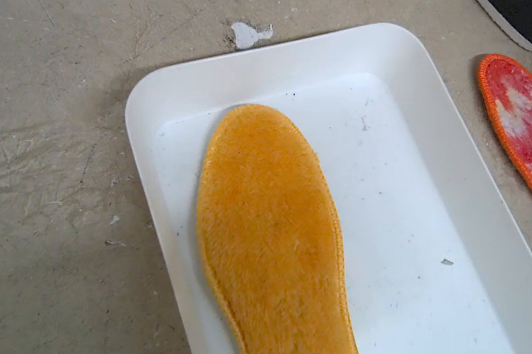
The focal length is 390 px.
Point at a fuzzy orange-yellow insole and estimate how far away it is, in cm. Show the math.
Pixel: (269, 229)
Endpoints: (234, 334), (347, 309)
Span in pixels = sqrt((347 - 234)**2 + (334 - 309)**2) = 116 px
Physical span ~ 6.0 cm
Depth = focal length * physical span / span in pixels = 390 * 6.0 / 116 = 20.2 cm
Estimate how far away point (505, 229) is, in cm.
22.8
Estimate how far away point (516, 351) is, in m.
0.24
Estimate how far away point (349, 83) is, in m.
0.28
